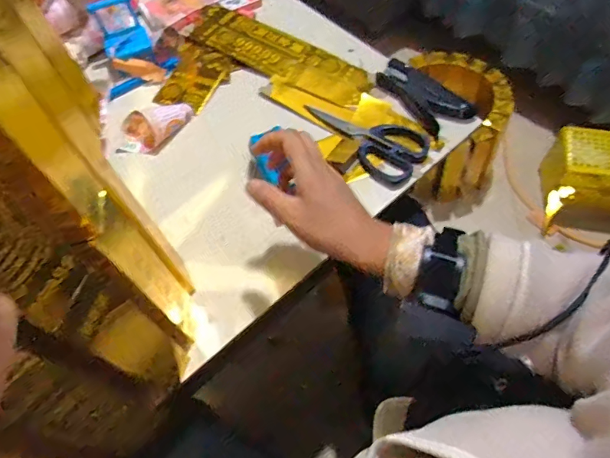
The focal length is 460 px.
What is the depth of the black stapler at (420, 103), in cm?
68.1
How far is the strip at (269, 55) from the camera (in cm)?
75.0
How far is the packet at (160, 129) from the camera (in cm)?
65.8
